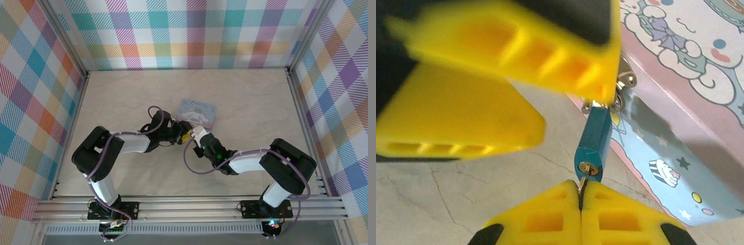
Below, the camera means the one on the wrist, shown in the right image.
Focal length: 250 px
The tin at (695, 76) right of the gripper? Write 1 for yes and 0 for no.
1

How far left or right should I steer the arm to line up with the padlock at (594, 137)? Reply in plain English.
The sideways correction needed to align the end effector with the padlock at (594, 137) is 0.5 cm to the right.

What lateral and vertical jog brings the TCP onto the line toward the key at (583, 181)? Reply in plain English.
The horizontal and vertical correction to target the key at (583, 181) is 0.1 cm to the right and 0.7 cm up.

